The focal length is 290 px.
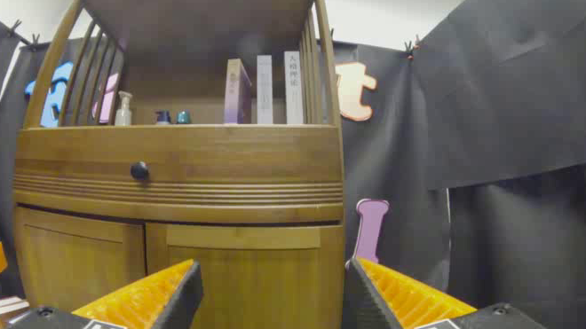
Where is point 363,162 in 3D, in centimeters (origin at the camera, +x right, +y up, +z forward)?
(26.6, 0.6, 105.2)

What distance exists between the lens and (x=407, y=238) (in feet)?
3.30

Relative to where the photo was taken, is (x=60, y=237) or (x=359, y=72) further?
(x=359, y=72)

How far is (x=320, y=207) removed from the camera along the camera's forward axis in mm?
376

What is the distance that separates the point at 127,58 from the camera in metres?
0.75

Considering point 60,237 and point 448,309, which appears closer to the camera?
point 448,309

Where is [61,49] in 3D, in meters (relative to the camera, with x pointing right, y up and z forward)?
(-0.501, 0.281, 0.420)

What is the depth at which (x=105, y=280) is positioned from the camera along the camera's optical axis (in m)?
0.31

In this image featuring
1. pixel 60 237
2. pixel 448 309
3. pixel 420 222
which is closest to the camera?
pixel 448 309

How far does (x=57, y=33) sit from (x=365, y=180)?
1087 mm

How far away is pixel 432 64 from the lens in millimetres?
1038

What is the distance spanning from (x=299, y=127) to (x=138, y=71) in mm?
677

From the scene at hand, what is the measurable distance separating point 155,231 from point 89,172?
0.471 feet

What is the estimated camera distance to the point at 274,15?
64.3 centimetres

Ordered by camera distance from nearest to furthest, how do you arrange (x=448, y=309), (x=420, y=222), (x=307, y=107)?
(x=448, y=309), (x=307, y=107), (x=420, y=222)

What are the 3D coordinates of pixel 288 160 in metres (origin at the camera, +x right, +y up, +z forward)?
(-0.006, 0.007, 0.385)

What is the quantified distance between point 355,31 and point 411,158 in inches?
30.36

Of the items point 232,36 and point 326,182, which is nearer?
point 326,182

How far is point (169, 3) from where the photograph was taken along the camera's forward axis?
55.8 centimetres

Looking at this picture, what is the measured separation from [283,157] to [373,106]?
841 mm

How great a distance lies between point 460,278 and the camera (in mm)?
836

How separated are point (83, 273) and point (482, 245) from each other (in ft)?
3.25

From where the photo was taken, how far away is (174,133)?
37.1 centimetres
